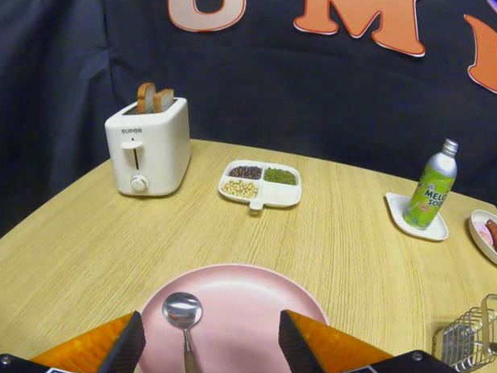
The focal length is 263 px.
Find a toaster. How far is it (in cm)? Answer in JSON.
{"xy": [148, 147], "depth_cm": 40.3}
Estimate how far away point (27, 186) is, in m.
0.71
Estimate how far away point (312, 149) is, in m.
0.70
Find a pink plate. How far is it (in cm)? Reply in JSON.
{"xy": [254, 313], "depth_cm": 26.8}
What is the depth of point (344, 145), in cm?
65.1
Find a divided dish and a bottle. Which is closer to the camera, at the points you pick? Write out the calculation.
Divided dish: at (261, 183), depth ≈ 49.4 cm
Bottle: at (432, 186), depth ≈ 32.8 cm
Comparison: 32.8 < 49.4
Closer to the camera: bottle
